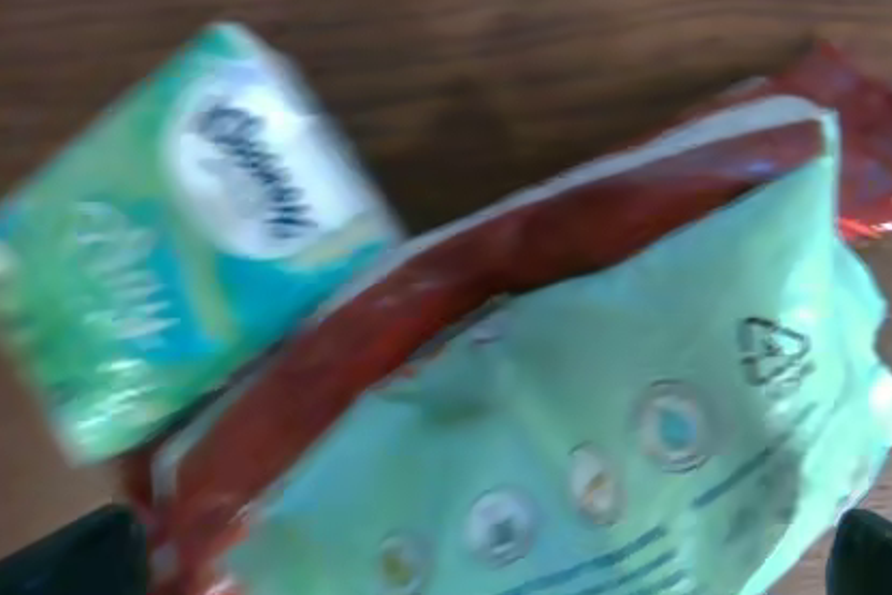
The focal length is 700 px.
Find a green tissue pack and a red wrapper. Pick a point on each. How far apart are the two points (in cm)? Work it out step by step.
Green tissue pack: pixel (155, 228), depth ≈ 13.1 cm
Red wrapper: pixel (426, 303), depth ≈ 12.1 cm
Gap in the image plane ≈ 5.4 cm
Depth gap = 13.1 − 12.1 = 1.0 cm
Straight-line distance = √(gap in the image plane² + depth gap²) = √(5.4² + 1.0²) = 5.5 cm
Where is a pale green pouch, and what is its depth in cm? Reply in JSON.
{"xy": [639, 441], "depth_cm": 9.7}
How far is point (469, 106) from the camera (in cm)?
15.3
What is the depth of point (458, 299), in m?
0.120
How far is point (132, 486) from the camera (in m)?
0.142
